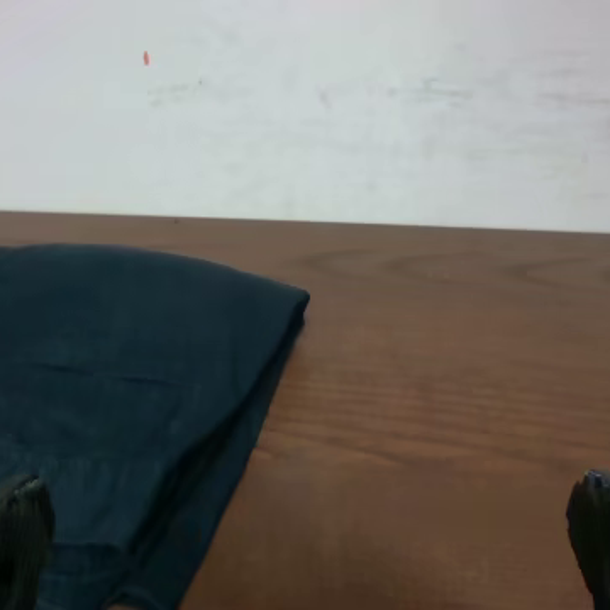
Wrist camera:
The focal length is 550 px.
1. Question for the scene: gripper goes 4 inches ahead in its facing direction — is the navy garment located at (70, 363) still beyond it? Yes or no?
Yes
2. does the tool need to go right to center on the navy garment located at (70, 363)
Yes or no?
No
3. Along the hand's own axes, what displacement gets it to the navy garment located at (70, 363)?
5.6 inches to the left / 3.8 inches down / 7.8 inches forward
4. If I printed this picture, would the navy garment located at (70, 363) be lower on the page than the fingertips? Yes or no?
No
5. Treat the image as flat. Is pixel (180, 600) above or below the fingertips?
Below
